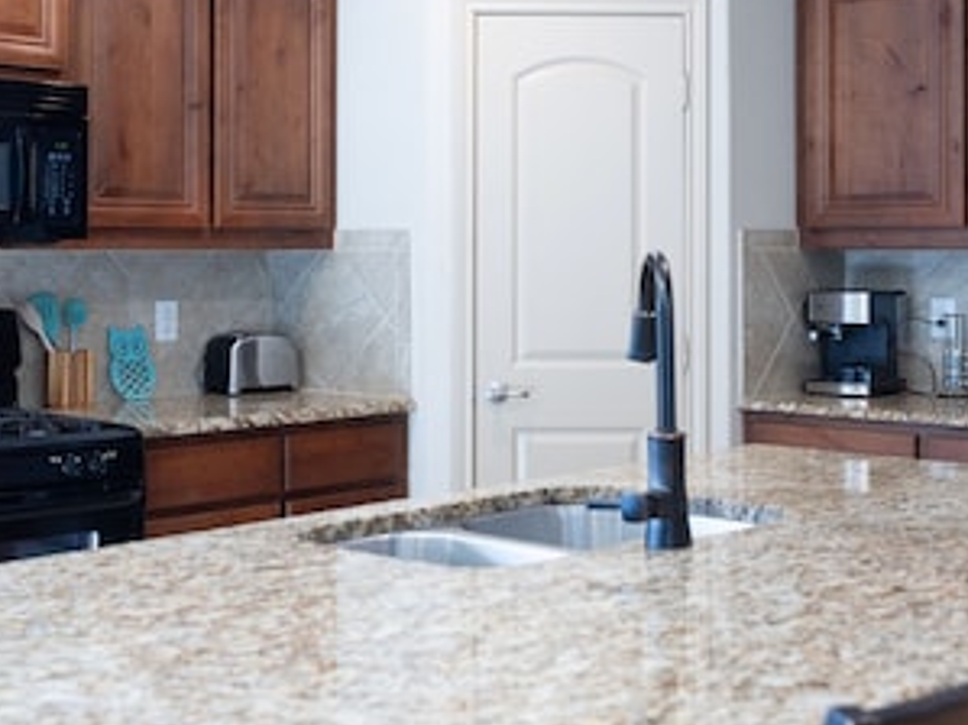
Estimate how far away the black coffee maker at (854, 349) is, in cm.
456.2
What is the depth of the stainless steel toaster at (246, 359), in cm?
459.0
